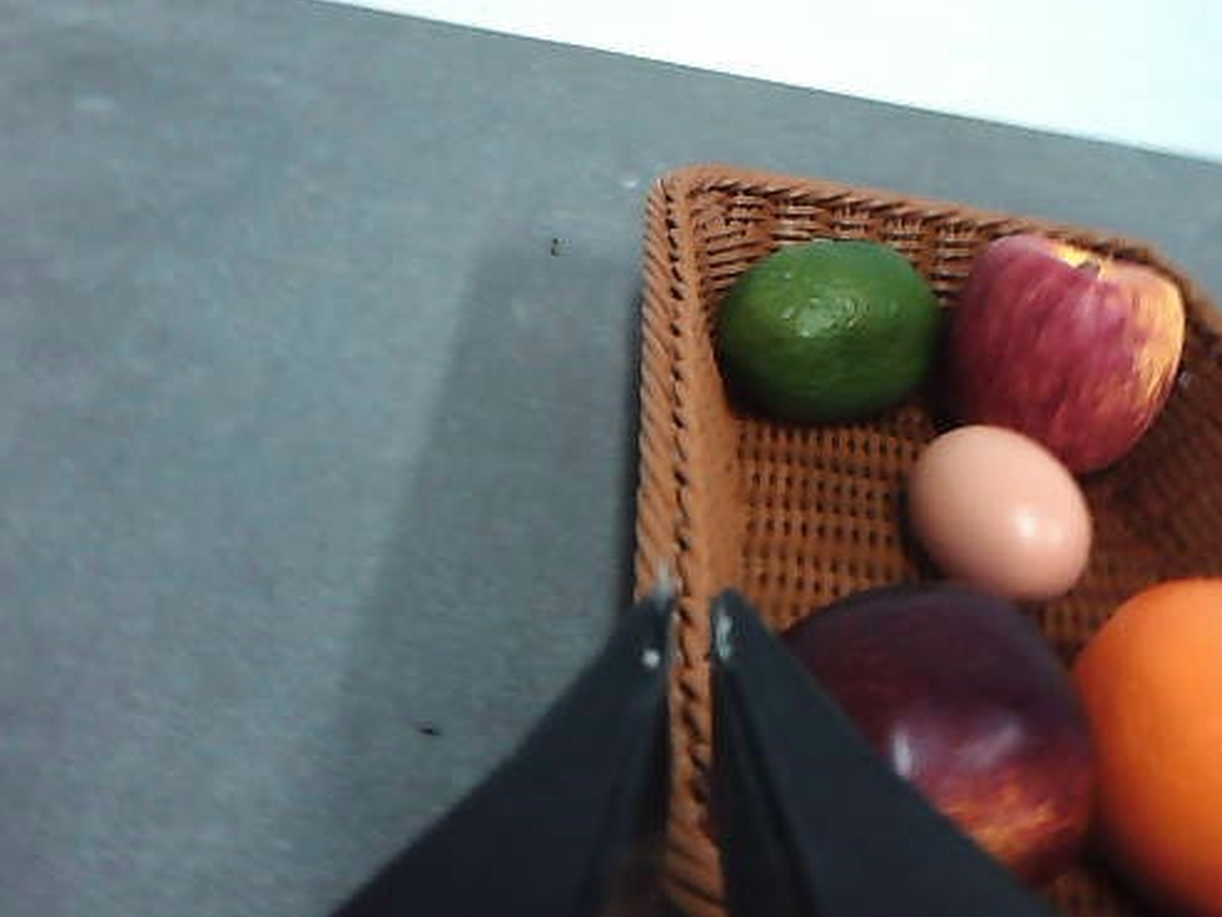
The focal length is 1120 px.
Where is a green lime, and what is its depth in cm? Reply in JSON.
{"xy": [828, 326], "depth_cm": 34.0}
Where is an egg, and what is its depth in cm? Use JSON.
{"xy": [999, 508], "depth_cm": 29.4}
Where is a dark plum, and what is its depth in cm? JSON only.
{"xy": [954, 714], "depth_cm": 19.7}
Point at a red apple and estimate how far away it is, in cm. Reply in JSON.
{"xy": [1064, 346], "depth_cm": 33.6}
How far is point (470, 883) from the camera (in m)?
0.074
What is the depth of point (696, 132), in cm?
62.6
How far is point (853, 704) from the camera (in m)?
0.199
